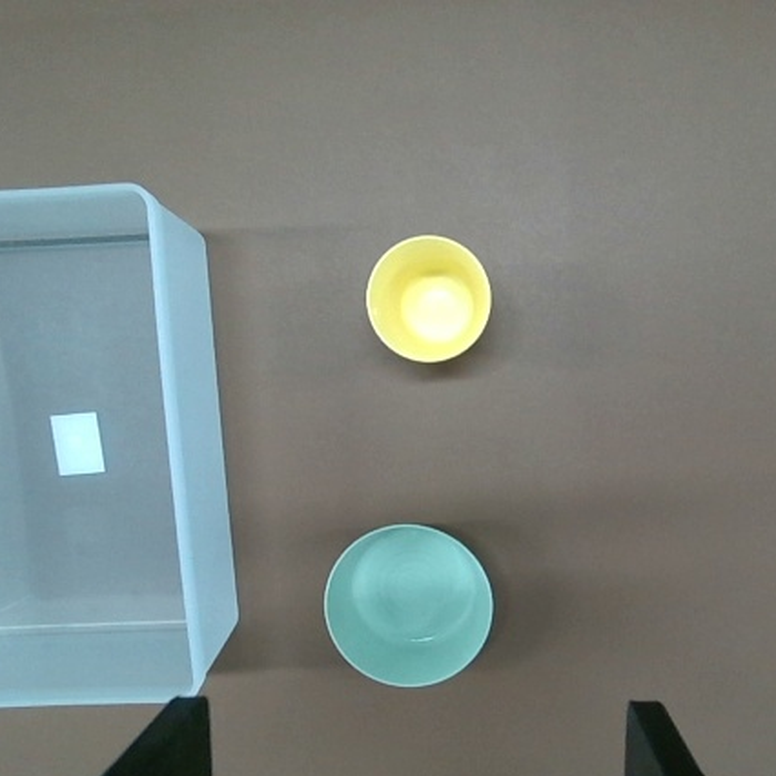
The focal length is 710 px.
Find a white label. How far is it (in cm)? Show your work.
Position in the image: (73, 428)
Edges: (73, 414), (82, 474)
Size in pixels = sqrt((82 - 73)^2 + (474 - 414)^2) = 61 px
True size ≈ 4.5 cm
Depth = focal length * true size / size in pixels = 710 * 4.5 / 61 = 52.4 cm
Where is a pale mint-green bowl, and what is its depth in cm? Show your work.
Position in the image: (410, 596)
Edges: (325, 605), (492, 605)
Size in pixels = 492 - 325 = 167 px
True size ≈ 12.2 cm
Depth = focal length * true size / size in pixels = 710 * 12.2 / 167 = 51.9 cm
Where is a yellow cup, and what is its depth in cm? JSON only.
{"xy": [430, 299], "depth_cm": 51.1}
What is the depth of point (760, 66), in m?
0.488
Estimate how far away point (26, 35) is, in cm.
49.2
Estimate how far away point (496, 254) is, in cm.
50.8
